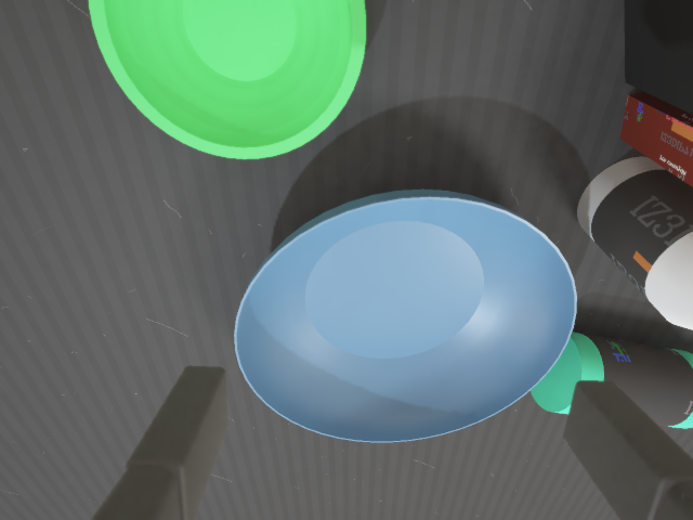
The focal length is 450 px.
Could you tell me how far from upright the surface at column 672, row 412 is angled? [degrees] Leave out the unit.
81
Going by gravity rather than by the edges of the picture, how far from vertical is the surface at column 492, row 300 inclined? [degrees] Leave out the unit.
59
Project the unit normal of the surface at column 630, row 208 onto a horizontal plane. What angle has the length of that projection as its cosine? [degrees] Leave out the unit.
0
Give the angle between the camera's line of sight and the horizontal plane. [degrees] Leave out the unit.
54
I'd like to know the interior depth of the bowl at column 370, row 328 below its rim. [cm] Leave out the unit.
3.8
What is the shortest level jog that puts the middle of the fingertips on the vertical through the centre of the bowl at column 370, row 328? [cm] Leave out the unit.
8.0
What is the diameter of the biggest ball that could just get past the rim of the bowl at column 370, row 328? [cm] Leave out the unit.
17.1
